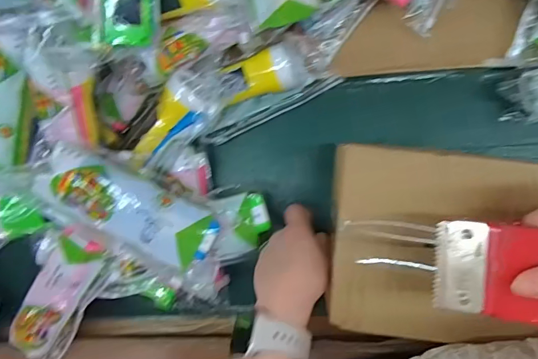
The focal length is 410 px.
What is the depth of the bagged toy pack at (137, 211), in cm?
39.4
